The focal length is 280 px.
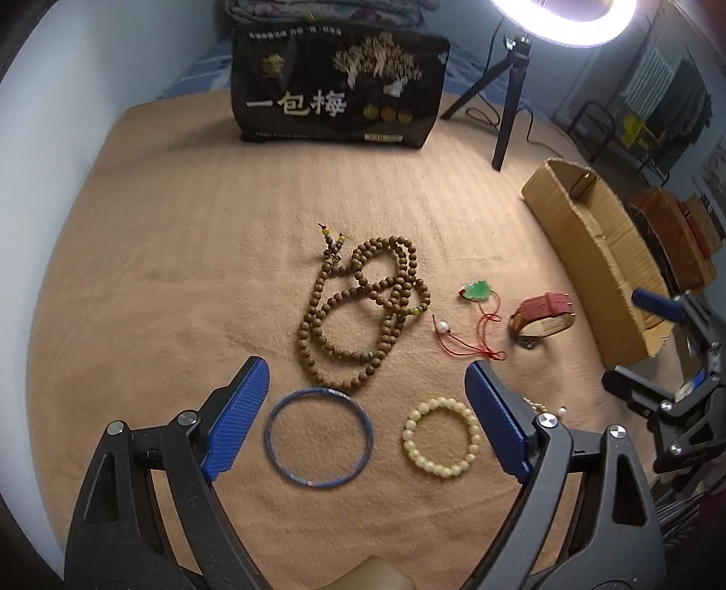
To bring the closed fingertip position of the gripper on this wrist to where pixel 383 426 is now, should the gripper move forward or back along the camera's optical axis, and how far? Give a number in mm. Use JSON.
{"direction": "forward", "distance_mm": 42}

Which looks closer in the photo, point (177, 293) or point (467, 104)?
point (177, 293)

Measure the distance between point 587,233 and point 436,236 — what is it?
0.542 feet

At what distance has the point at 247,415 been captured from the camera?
88 mm

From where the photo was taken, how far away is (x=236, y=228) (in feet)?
0.734

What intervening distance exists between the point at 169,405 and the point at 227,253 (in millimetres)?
130

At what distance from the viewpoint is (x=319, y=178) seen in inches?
10.48

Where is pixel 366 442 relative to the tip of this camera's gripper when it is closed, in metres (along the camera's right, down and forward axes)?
(0.002, 0.069, 0.035)

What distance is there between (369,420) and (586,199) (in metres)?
0.450

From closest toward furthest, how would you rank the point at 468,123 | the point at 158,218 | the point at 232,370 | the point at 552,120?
1. the point at 232,370
2. the point at 158,218
3. the point at 468,123
4. the point at 552,120

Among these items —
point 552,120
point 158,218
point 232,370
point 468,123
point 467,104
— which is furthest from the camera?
point 552,120

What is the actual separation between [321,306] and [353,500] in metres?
0.142

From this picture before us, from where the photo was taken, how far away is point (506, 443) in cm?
6.9

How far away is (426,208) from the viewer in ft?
0.882

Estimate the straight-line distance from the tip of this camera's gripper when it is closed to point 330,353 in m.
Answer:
0.065

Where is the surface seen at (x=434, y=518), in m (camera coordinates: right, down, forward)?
(0.050, 0.165, 0.144)

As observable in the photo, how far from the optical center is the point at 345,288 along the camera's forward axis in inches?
8.44

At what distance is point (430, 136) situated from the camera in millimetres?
342

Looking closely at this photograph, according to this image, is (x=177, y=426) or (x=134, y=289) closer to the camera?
(x=177, y=426)

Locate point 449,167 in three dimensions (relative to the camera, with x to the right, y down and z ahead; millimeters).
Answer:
(105, -147, 311)

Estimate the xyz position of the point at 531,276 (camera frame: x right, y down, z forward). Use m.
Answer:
(0.172, -0.011, 0.252)

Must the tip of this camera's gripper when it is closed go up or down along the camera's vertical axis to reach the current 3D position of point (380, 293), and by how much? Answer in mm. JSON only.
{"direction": "up", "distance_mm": 30}

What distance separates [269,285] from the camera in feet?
0.674

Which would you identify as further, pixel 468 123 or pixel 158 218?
pixel 468 123

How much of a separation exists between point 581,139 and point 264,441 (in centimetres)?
231.0

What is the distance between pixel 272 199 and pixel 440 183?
0.181m

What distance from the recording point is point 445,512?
146 mm
